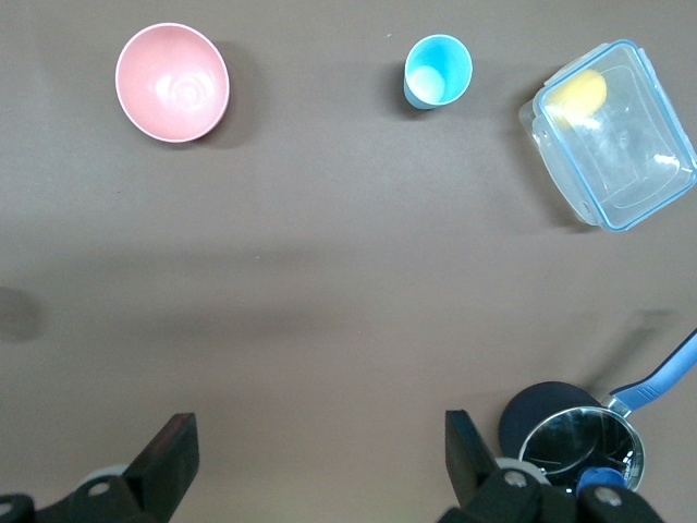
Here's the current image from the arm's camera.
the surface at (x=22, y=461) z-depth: 63.2 centimetres
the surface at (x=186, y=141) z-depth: 55.9 centimetres
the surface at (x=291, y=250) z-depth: 58.6 centimetres
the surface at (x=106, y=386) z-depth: 61.6 centimetres
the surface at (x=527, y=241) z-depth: 58.9 centimetres
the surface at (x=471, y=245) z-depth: 58.9 centimetres
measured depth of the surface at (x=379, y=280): 59.5 centimetres
